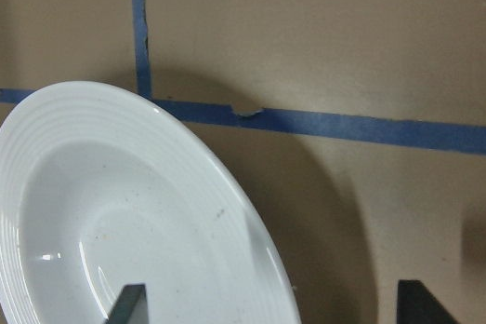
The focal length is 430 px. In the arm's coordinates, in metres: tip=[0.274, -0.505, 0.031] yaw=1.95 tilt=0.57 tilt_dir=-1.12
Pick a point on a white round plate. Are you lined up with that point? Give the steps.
White round plate: pixel (107, 197)
Spot straight below the gripper: (272, 291)
Error right in the image ≈ -0.120 m
Error up in the image ≈ 0.012 m
Image right, in the arm's axes = (cos(yaw), sin(yaw)) = (cos(1.95), sin(1.95)) = (-0.370, 0.929)
Image up, in the arm's axes = (-sin(yaw), cos(yaw)) = (-0.929, -0.370)
Move = error right · image right + error up · image up = -0.120 · (-0.370, 0.929) + 0.012 · (-0.929, -0.370) = (0.033, -0.116) m
New position = tip + move = (0.274, -0.505) + (0.033, -0.116) = (0.307, -0.621) m
Distance to move = √(0.033² + (-0.116)²) = 0.121 m
Lined up (within 0.02 m)? 0.121 ≥ 0.02, so no
